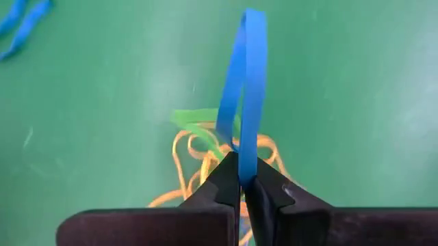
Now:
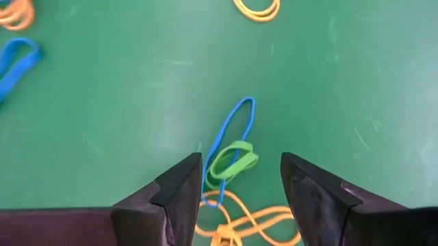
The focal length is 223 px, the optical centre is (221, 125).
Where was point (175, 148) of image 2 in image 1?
[176, 91]
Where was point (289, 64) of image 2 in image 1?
[274, 22]
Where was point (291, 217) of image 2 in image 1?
[268, 148]
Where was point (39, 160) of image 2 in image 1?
[64, 98]
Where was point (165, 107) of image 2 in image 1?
[168, 56]
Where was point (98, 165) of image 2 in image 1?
[113, 103]
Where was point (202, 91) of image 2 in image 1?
[199, 44]
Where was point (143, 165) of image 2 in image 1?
[150, 105]
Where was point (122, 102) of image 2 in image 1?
[131, 51]
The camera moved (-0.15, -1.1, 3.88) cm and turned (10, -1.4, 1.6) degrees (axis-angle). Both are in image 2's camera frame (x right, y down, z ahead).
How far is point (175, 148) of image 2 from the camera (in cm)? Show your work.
In image 1: (176, 91)
Lens distortion: small
Without the rotation = (176, 91) rotated by (-10, 1.4, -1.6) degrees = (182, 131)
Parallax in y = 131 - 148 = -17 px
Pixels from centre = 131 - 125 = 6 px
Depth = (focal length * move down - pixels from centre * move ahead) / parallax = (223 * (-1.1) - 6 * 3.88) / (-17) = (-245.3 - 23.28) / (-17) = -268.58 / (-17) = 15.8 cm
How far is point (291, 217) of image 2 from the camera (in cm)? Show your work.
In image 1: (268, 148)
Lens distortion: small
Without the rotation = (268, 148) rotated by (-10, 1.4, -1.6) degrees = (277, 187)
Parallax in y = 187 - 217 = -30 px
Pixels from centre = 187 - 125 = 62 px
Depth = (focal length * move down - pixels from centre * move ahead) / parallax = (223 * (-1.1) - 62 * 3.88) / (-30) = (-245.3 - 240.56) / (-30) = -485.86 / (-30) = 16.2 cm
